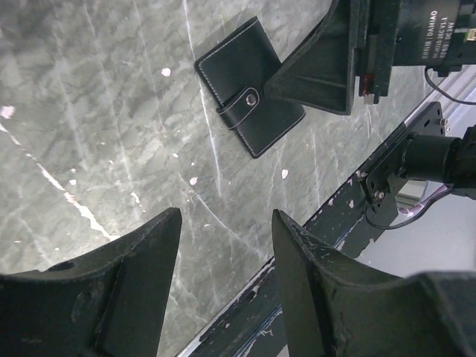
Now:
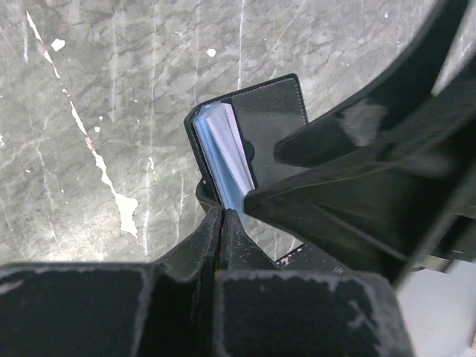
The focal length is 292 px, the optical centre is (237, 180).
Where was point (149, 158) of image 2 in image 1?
[132, 193]
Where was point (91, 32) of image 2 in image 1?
[37, 89]
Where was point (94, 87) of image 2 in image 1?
[57, 143]
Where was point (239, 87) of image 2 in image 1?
[203, 98]
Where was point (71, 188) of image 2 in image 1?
[64, 244]
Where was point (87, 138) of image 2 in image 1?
[66, 193]
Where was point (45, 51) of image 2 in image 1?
out of view
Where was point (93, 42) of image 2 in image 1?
[42, 98]
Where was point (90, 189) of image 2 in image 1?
[83, 239]
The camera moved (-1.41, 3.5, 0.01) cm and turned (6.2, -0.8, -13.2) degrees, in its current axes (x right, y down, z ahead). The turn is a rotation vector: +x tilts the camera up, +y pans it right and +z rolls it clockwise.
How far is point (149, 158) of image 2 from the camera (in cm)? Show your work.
In image 1: (132, 193)
Lens distortion: small
With the camera's turn undone = (132, 193) rotated by (-6.2, 0.8, 13.2) degrees = (132, 200)
Shift in y = 200 - 158 = 42 px
Pixels from centre = 200 - 180 = 20 px
Depth = (focal length * move down - pixels from centre * move ahead) / shift = (292 * 3.5 - 20 * 0.01) / 42 = (1022 - 0.2) / 42 = 1021.8 / 42 = 24.3 cm
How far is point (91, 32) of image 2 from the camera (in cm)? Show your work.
In image 1: (37, 89)
Lens distortion: small
With the camera's turn undone = (37, 89) rotated by (-6.2, 0.8, 13.2) degrees = (71, 83)
Shift in y = 83 - 32 = 51 px
Pixels from centre = 83 - 180 = -97 px
Depth = (focal length * move down - pixels from centre * move ahead) / shift = (292 * 3.5 - (-97) * 0.01) / 51 = (1022 - (-0.97)) / 51 = 1022.97 / 51 = 20.1 cm
